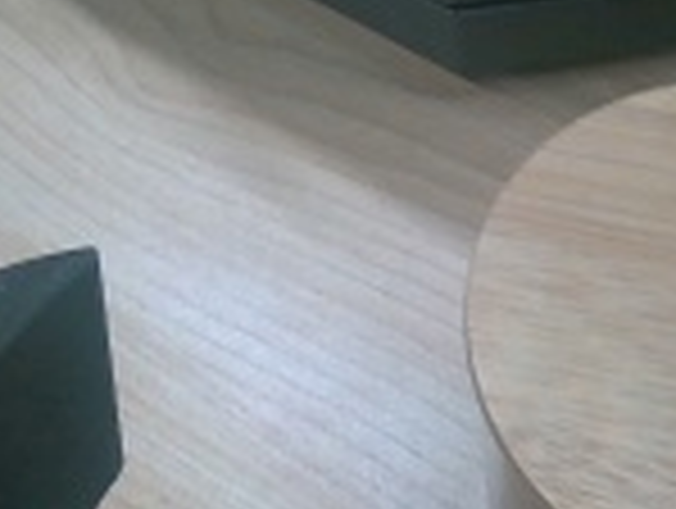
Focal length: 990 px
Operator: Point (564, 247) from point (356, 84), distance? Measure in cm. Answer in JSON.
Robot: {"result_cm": 13.3}
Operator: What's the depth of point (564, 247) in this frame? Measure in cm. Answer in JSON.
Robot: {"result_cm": 10.4}
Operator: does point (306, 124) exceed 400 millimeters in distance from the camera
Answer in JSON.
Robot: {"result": false}
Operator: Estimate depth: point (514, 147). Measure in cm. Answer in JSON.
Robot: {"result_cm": 21.3}
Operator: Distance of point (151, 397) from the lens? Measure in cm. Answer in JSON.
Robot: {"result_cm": 19.4}
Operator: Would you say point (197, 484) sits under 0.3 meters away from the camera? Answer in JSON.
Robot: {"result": true}
